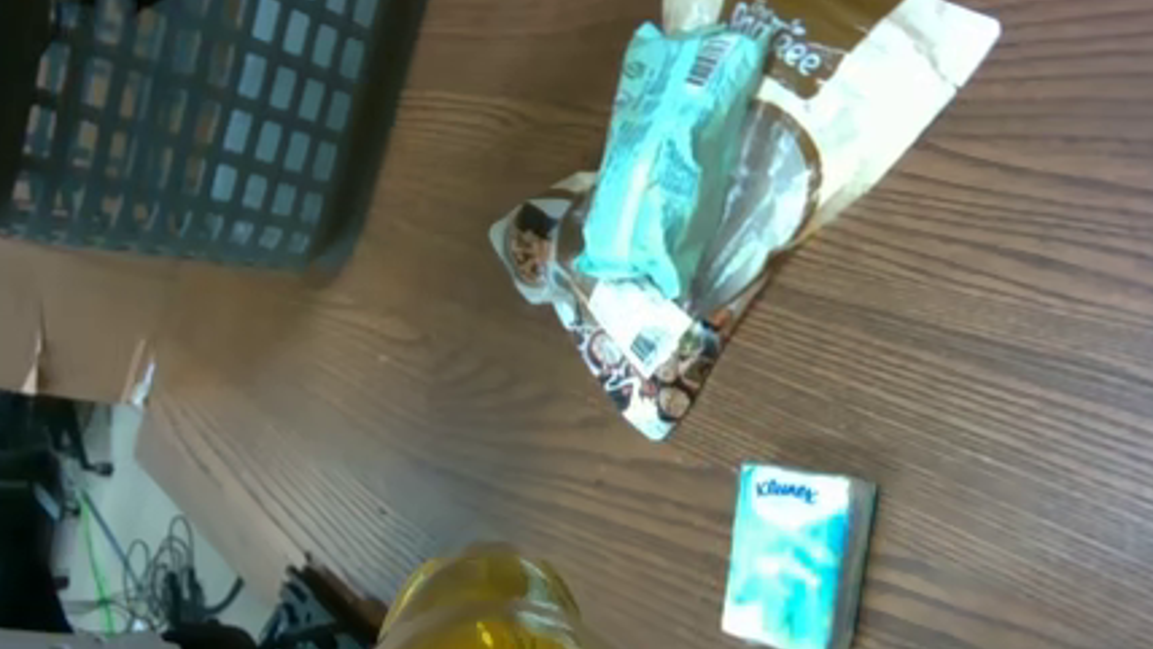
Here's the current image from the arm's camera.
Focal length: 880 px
Length of the crinkled teal plastic packet near (x=690, y=74) (longest side)? I need it in centimetres. Leave out the unit.
11.4
How wide is the crinkled teal plastic packet near (x=690, y=74), for grasping purposes? I need it in centimetres. Leave out the unit.
5.6
For this image, determine the depth of the crinkled teal plastic packet near (x=690, y=74). I need it in centimetres. Leave out the unit.
38.0
